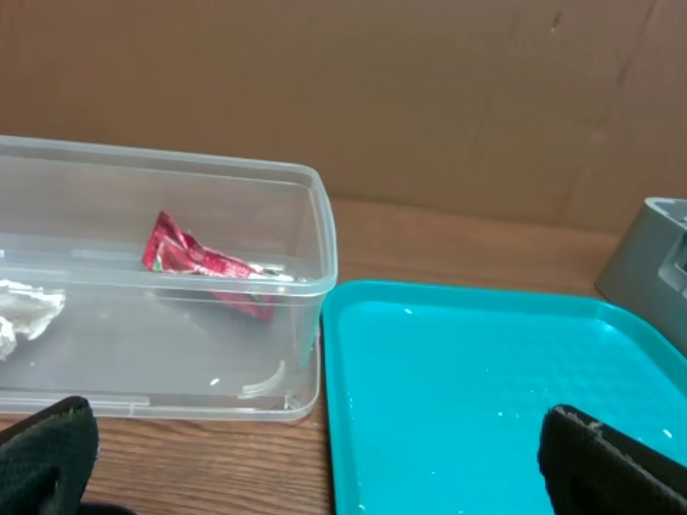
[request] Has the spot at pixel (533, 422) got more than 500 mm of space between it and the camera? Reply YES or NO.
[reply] NO
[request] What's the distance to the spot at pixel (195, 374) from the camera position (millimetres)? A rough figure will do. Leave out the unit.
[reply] 306
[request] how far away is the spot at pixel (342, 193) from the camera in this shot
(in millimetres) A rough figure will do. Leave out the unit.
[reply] 616
